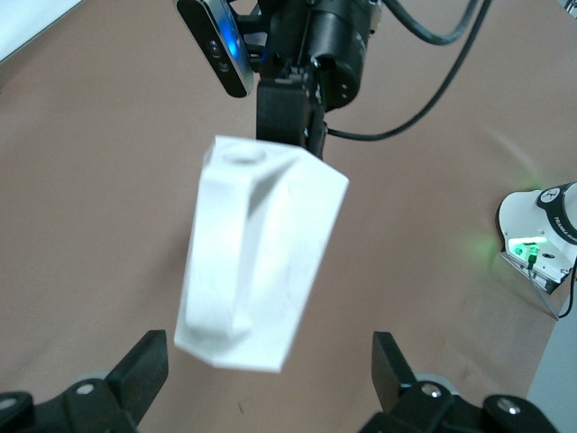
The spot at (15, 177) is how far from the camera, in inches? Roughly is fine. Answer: Around 22 in.
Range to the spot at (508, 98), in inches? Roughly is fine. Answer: Roughly 35 in from the viewpoint.
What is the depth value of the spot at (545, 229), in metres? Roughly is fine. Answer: Approximately 0.71 m.
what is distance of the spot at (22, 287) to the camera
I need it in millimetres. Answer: Approximately 535 mm.
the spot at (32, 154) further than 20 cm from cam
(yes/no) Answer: yes
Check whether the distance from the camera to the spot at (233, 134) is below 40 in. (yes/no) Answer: yes
